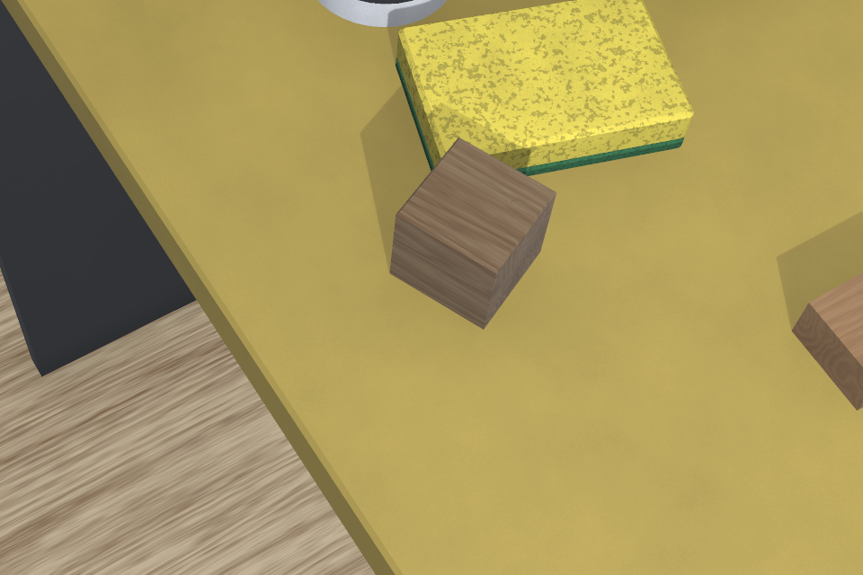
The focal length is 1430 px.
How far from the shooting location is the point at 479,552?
19.94 inches

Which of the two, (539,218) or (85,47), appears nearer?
(539,218)

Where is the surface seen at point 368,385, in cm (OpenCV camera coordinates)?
(-2.4, 3.7, 53.7)

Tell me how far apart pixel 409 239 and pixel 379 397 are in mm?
60

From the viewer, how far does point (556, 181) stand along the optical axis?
592 mm

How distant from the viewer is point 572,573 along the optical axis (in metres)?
0.505

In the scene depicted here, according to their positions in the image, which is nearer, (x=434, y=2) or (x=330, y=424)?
(x=330, y=424)

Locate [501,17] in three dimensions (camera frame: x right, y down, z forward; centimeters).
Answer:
(2.9, -11.4, 60.3)

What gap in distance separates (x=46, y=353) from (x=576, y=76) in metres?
0.769

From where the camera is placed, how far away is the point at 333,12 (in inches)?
24.71

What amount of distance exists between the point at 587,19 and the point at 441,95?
0.077m

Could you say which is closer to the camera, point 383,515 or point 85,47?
point 383,515

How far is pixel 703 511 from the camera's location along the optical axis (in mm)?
521

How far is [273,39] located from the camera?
0.618m

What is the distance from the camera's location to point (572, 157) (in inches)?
23.14

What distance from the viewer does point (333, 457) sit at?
0.521 m

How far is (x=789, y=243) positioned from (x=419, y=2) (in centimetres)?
18.9

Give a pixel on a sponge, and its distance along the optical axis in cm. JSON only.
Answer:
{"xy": [545, 84], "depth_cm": 58.7}
